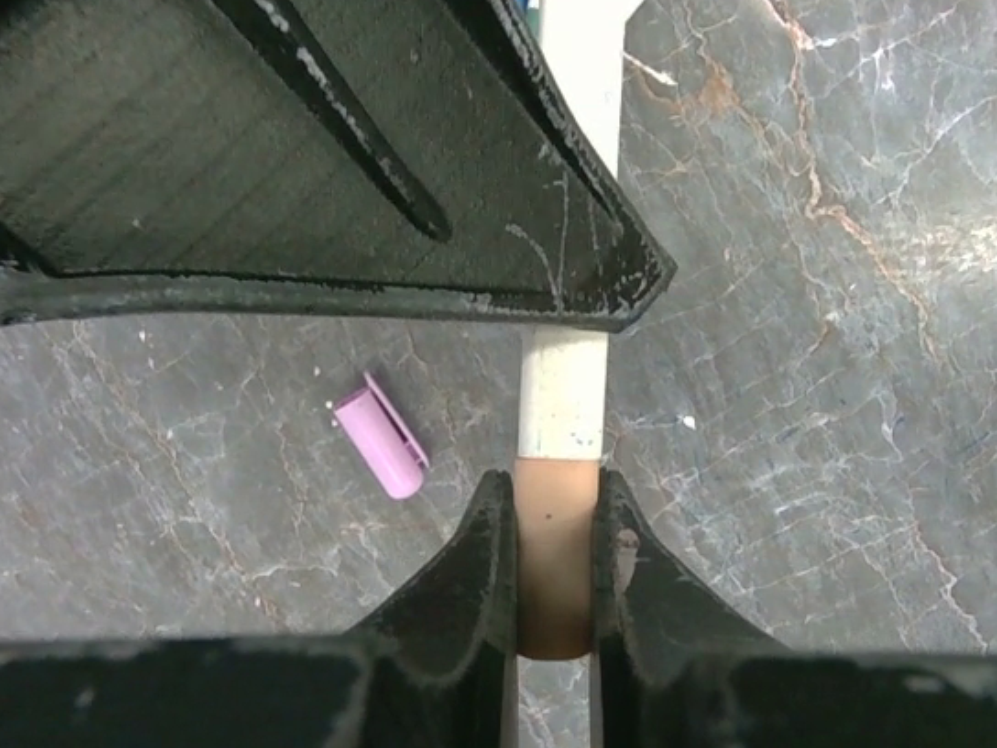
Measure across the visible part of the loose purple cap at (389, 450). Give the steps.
Real span ≈ 4.1 cm
Edge pixels: (351, 393), (416, 490)
Span in pixels = √((416 - 351)² + (490 - 393)²) = 117 px
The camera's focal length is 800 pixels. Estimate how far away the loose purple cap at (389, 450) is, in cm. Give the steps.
Distance from the camera = focal length × real span / span in pixels = 800 × 4.1 / 117 = 28.0 cm
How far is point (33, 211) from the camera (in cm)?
7.4
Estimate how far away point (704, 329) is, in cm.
26.0
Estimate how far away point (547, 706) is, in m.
0.083
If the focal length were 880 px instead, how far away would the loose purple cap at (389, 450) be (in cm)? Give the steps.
Distance from the camera = focal length × real span / span in pixels = 880 × 4.1 / 117 = 30.8 cm
